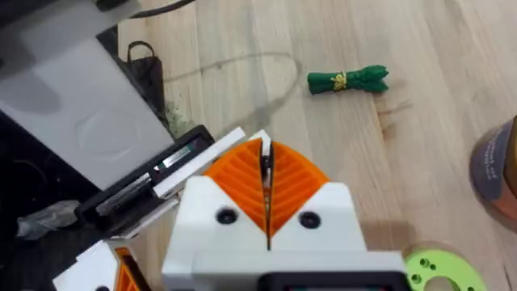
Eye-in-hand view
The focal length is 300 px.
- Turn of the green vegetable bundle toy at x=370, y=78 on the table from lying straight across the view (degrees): 2
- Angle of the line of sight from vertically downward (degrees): 15
